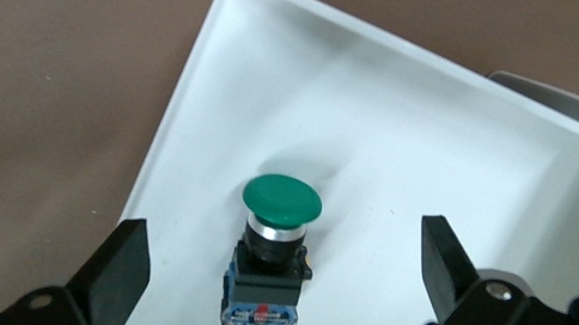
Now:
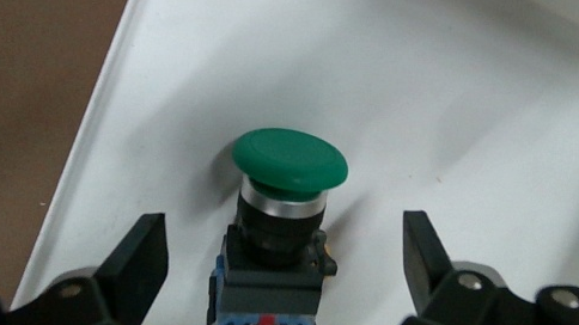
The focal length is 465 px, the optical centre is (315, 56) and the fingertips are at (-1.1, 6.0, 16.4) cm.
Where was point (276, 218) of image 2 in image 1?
[271, 240]
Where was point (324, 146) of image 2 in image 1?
[307, 191]
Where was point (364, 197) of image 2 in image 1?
[337, 222]
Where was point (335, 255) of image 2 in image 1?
[312, 264]
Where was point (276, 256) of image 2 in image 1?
[271, 265]
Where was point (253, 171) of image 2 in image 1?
[255, 208]
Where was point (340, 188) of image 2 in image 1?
[316, 220]
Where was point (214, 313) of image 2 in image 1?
[227, 301]
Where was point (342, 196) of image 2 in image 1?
[321, 222]
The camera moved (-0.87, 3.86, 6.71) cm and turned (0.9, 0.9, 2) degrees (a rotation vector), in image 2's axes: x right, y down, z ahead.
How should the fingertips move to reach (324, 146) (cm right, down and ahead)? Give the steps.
Match in image 1: (307, 191)
Lens distortion: small
With the camera's turn undone = (307, 191) rotated by (-0.9, -0.9, -2) degrees = (305, 199)
Disparity in y = 199 - 146 = 53 px
Pixels from centre = 199 - 56 = 143 px
Depth = (focal length * move down - pixels from centre * move ahead) / disparity = (465 * 3.86 - 143 * 6.71) / 53 = (1794.9 - 959.53) / 53 = 835.37 / 53 = 15.8 cm
Right of the camera = (x - centre x) * depth / focal length = (324 - 315) * 15.8 / 465 = 0.3 cm
Down from the camera = (y - centre y) * depth / focal length = (146 - 56) * 15.8 / 465 = 3.1 cm
Offset = (right, down, depth) - fingertips = (0.3, 3.1, 15.8) - (-1.1, 6.0, 16.4) = (1.4, -2.9, -0.6) cm
Between the fingers? no
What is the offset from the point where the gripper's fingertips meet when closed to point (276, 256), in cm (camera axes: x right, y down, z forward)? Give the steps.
Match in image 1: (271, 265)
Lens distortion: small
With the camera's turn undone = (271, 265) rotated by (-0.9, -0.9, -2) degrees = (271, 276)
Disparity in y = 276 - 256 = 20 px
Pixels from centre = 276 - 56 = 220 px
Depth = (focal length * move down - pixels from centre * move ahead) / disparity = (465 * 3.86 - 220 * 6.71) / 20 = (1794.9 - 1476.2) / 20 = 318.7 / 20 = 15.9 cm
Right of the camera = (x - centre x) * depth / focal length = (276 - 315) * 15.9 / 465 = -1.3 cm
Down from the camera = (y - centre y) * depth / focal length = (256 - 56) * 15.9 / 465 = 6.8 cm
Offset = (right, down, depth) - fingertips = (-1.3, 6.8, 15.9) - (-1.1, 6.0, 16.4) = (-0.2, 0.8, -0.5) cm
Between the fingers? yes
